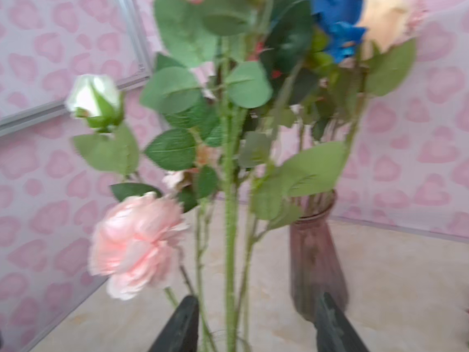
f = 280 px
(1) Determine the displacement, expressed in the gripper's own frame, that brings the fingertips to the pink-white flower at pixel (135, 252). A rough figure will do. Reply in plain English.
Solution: In gripper coordinates, the offset from the fingertips to the pink-white flower at pixel (135, 252) is 0.08 m to the left, 0.06 m down and 0.08 m forward.
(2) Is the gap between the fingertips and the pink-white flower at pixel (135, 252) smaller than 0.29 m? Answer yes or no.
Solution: Yes
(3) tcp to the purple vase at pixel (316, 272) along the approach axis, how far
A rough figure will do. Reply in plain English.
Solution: The fingertips would come level with the purple vase at pixel (316, 272) after a forward move of 0.24 m.
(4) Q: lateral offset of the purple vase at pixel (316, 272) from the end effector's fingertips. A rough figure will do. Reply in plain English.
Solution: The lateral move that lines the hand up with the purple vase at pixel (316, 272) is 0.10 m to the right.
